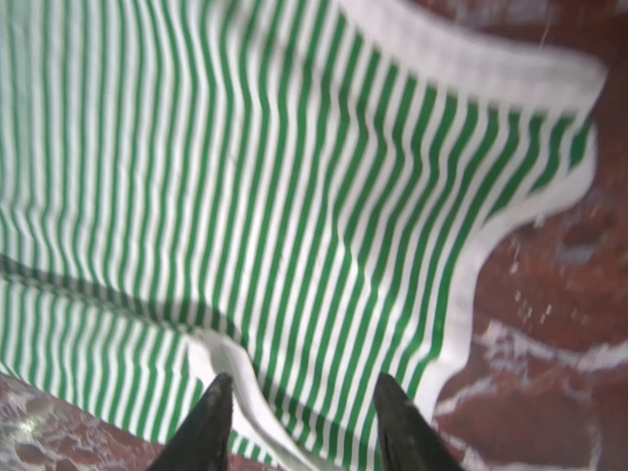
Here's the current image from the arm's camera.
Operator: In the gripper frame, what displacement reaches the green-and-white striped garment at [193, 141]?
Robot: 5.3 centimetres left, then 5.2 centimetres up, then 9.1 centimetres forward.
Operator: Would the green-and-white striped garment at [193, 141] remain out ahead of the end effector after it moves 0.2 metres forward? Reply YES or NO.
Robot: NO.
